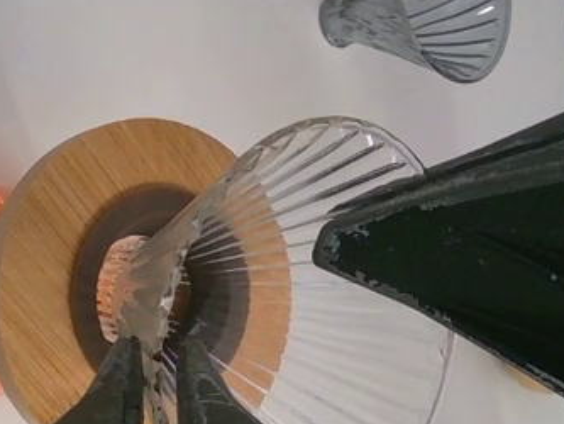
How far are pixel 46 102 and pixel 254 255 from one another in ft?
0.584

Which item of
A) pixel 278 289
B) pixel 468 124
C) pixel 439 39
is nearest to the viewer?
pixel 278 289

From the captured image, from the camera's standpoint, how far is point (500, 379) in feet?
1.959

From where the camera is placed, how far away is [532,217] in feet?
0.560

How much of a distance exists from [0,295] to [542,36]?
0.591 m

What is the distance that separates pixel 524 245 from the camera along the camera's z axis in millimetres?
174

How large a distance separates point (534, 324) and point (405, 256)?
0.108 ft

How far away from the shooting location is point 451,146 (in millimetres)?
561

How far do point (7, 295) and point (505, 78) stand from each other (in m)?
0.523

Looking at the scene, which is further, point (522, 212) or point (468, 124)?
point (468, 124)

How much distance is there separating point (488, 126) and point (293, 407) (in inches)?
17.27

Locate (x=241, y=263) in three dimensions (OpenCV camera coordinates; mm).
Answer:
(-12, 14, 202)

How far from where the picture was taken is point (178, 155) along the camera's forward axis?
0.678 ft

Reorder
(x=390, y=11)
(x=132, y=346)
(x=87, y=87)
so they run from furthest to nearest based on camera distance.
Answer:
(x=390, y=11) → (x=87, y=87) → (x=132, y=346)

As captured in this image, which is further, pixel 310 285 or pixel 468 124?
pixel 468 124

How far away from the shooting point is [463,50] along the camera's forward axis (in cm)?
44.7

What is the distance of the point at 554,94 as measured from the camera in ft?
2.211

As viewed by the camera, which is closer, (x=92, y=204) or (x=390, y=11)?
(x=92, y=204)

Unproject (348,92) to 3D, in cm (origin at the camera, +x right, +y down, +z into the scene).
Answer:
(4.0, -7.5, 48.3)

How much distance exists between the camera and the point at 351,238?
0.610ft

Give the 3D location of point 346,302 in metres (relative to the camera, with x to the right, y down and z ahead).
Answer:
(0.017, 0.026, 0.207)

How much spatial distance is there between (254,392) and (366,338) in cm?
3.5

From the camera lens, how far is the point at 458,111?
1.870 ft
